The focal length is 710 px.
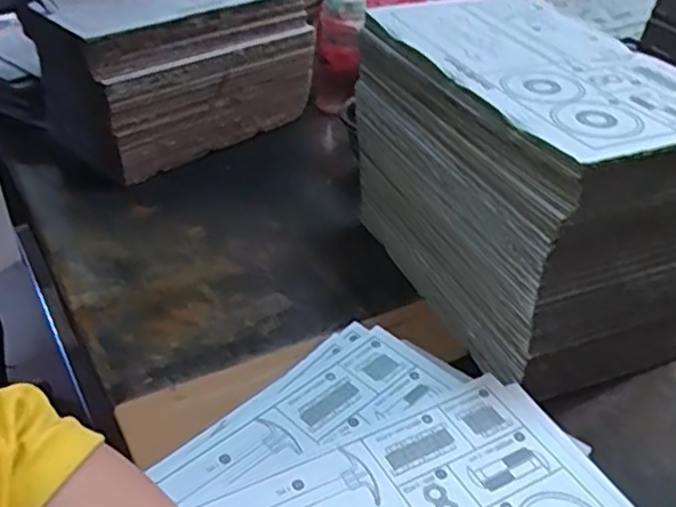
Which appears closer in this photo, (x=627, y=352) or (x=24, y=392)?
(x=24, y=392)

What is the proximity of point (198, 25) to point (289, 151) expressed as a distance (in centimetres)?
25.3

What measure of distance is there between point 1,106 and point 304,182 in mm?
550

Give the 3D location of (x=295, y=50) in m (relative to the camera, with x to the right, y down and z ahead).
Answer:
(-0.073, -0.340, 1.211)

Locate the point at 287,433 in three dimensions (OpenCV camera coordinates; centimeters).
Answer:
(-4.5, 15.9, 61.9)

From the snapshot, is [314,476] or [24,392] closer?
[24,392]

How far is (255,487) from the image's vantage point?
565mm

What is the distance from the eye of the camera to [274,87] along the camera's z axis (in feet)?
3.992

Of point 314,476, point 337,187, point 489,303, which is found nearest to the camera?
point 314,476

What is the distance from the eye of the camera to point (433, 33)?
2.535 feet

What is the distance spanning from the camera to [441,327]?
877 millimetres

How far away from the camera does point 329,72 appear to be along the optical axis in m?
1.416

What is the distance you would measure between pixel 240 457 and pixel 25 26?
31.89 inches

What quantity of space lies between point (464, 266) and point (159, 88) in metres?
0.541

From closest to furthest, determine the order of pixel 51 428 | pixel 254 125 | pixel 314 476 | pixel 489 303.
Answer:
pixel 51 428 < pixel 314 476 < pixel 489 303 < pixel 254 125

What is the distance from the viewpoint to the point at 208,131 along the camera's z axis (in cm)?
115.8

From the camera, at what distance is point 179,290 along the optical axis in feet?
2.778

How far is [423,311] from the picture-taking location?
2.844 feet

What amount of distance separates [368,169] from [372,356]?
32.1 cm

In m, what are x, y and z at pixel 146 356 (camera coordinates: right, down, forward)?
(-0.209, 0.113, 0.765)

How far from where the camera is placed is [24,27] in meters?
1.075

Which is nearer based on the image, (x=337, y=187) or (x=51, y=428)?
(x=51, y=428)

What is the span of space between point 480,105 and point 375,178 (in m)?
0.294
